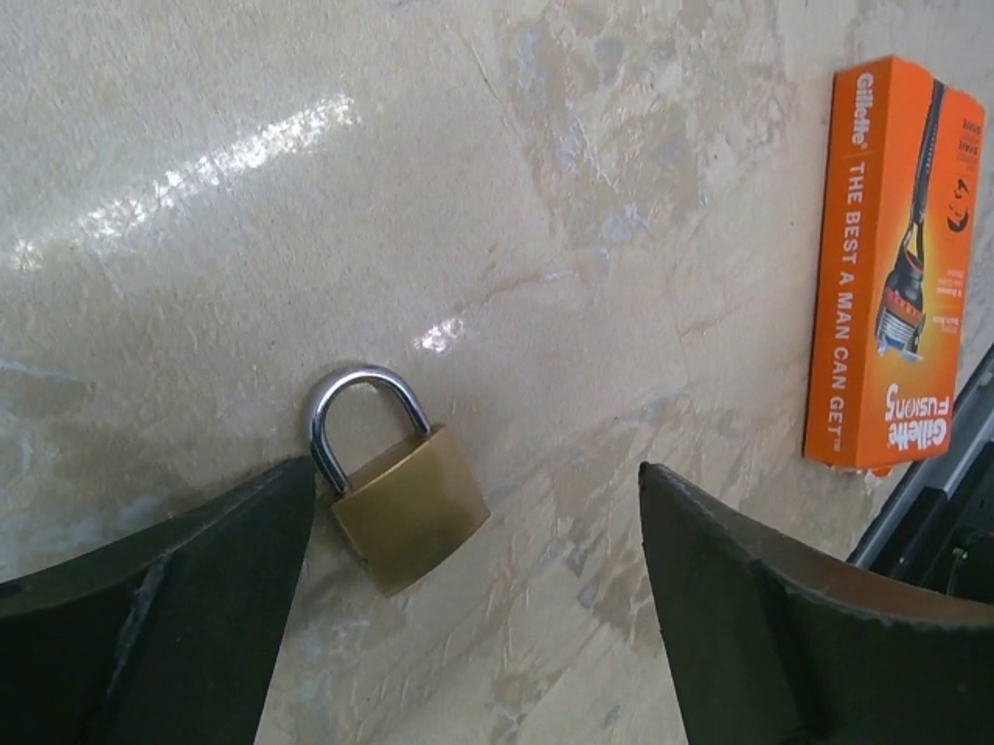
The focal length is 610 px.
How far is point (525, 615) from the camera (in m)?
0.198
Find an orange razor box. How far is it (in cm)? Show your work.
Location: (906, 140)
Edges: (878, 469), (912, 64)
Span in pixels = sqrt((912 - 878)**2 + (469 - 64)**2) = 406 px
Real span ~ 17.6 cm
Depth = focal length * real span / span in pixels = 610 * 17.6 / 406 = 26.4 cm
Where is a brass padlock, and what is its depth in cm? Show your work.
Location: (412, 505)
Edges: (338, 372), (440, 562)
Span in pixels = sqrt((440 - 338)**2 + (562 - 372)**2) = 216 px
Real span ~ 5.7 cm
Depth = focal length * real span / span in pixels = 610 * 5.7 / 216 = 16.1 cm
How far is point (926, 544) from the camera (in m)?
0.361
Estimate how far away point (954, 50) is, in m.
0.326
